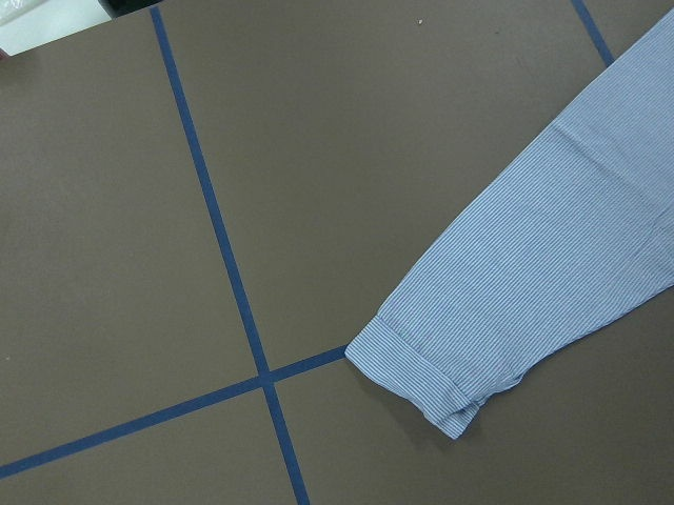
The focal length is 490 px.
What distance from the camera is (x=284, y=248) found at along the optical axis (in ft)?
1.477

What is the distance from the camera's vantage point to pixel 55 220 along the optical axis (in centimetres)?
47.0

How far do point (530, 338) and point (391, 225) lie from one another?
154 mm

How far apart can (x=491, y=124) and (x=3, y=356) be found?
0.500 m

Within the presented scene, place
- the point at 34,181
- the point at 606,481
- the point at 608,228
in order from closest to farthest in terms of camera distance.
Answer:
the point at 606,481
the point at 608,228
the point at 34,181

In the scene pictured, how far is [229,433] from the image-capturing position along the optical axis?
1.379 feet

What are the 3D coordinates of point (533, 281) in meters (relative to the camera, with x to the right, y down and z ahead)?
(0.172, 0.023, 0.431)

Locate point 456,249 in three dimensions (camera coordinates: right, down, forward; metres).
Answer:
(0.107, -0.005, 0.440)

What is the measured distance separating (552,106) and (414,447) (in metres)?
0.336

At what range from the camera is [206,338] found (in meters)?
0.438

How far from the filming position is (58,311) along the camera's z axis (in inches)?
17.79

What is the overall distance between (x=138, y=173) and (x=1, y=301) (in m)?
0.174

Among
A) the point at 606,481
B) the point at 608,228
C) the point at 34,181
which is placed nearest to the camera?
the point at 606,481

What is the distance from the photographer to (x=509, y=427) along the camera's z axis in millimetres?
408

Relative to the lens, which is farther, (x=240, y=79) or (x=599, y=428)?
(x=240, y=79)

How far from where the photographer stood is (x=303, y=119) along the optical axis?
475 mm

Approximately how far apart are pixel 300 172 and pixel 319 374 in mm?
187

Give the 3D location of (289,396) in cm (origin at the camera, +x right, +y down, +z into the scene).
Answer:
(-4.2, 12.2, 42.4)

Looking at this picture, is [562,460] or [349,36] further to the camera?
[349,36]

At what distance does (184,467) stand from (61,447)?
0.369ft

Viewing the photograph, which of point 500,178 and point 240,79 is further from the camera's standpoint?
point 240,79

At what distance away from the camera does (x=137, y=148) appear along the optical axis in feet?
1.575

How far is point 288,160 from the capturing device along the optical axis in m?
0.468
